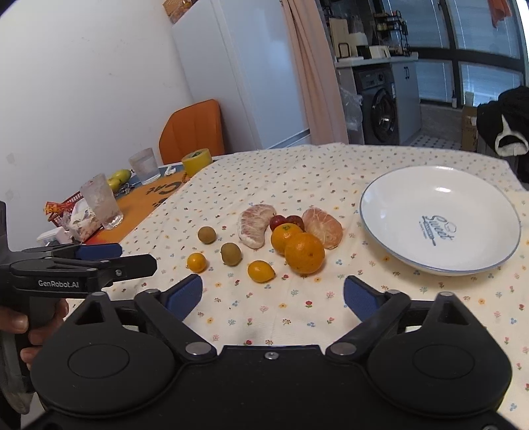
Suppose the yellow tape roll at <197, 160> got nudged directly toward the bigger orange at <304, 251>. Would it move to the right or left in the image? right
If the robot grabbed the yellow tape roll at <197, 160> when it meant to grab the bigger orange at <304, 251>, did it err to the right or left? left
